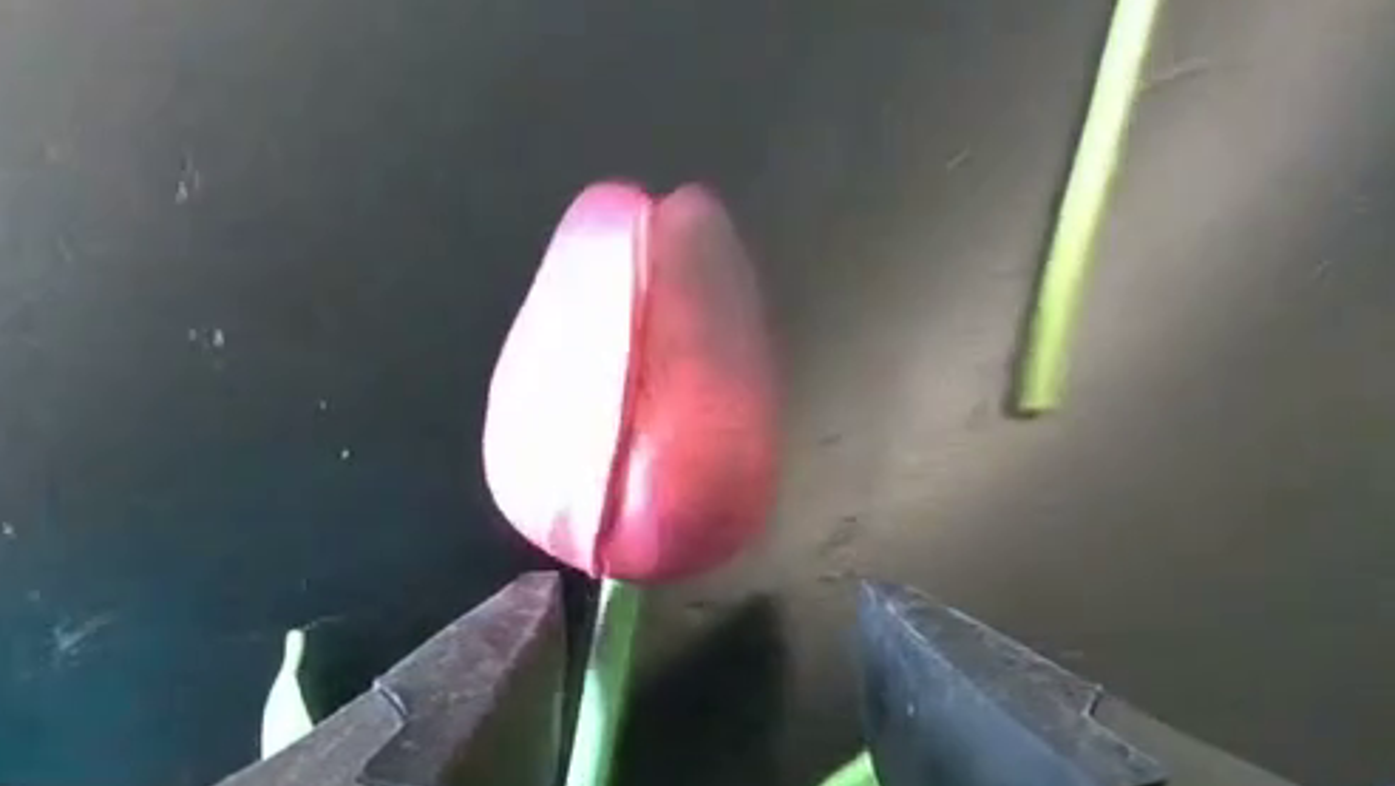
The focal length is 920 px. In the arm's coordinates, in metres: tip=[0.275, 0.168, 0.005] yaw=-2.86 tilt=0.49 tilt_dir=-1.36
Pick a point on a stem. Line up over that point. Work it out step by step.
Stem: pixel (582, 739)
Where the gripper would land: (709, 619)
Error right in the image ≈ -0.017 m
Error up in the image ≈ -0.015 m
Image right, in the arm's axes = (cos(yaw), sin(yaw)) = (cos(-2.86), sin(-2.86)) = (-0.961, -0.278)
Image up, in the arm's axes = (-sin(yaw), cos(yaw)) = (0.278, -0.961)
Move = error right × image right + error up × image up = -0.017 × (-0.961, -0.278) + (-0.015) × (0.278, -0.961) = (0.012, 0.019) m
New position = tip + move = (0.275, 0.168) + (0.012, 0.019) = (0.287, 0.187) m
Distance to move = √(0.012² + 0.019²) = 0.022 m
Lined up already (within 0.02 m)? 0.022 ≥ 0.02, so no
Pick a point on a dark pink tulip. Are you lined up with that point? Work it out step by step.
Dark pink tulip: pixel (630, 384)
Where the gripper would land: (709, 619)
Error right in the image ≈ -0.011 m
Error up in the image ≈ 0.024 m
Image right, in the arm's axes = (cos(yaw), sin(yaw)) = (cos(-2.86), sin(-2.86)) = (-0.961, -0.278)
Image up, in the arm's axes = (-sin(yaw), cos(yaw)) = (0.278, -0.961)
Move = error right × image right + error up × image up = -0.011 × (-0.961, -0.278) + 0.024 × (0.278, -0.961) = (0.017, -0.020) m
New position = tip + move = (0.275, 0.168) + (0.017, -0.020) = (0.292, 0.148) m
Distance to move = √(0.017² + (-0.020)²) = 0.026 m
Lined up (within 0.02 m)? 0.026 ≥ 0.02, so no
